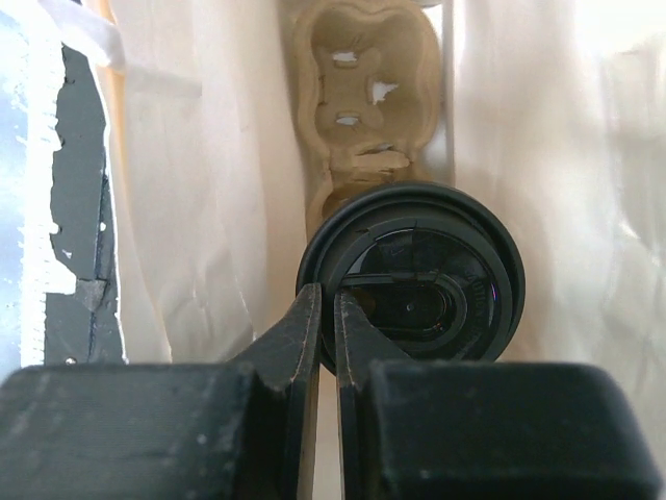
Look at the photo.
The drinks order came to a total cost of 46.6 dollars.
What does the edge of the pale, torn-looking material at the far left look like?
It has a rough, ragged edge with white bits along it.
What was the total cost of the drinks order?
46.6 dollars
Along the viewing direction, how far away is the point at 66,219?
357 millimeters.
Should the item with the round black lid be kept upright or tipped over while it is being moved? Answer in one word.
Upright
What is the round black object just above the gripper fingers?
A lid on a cup
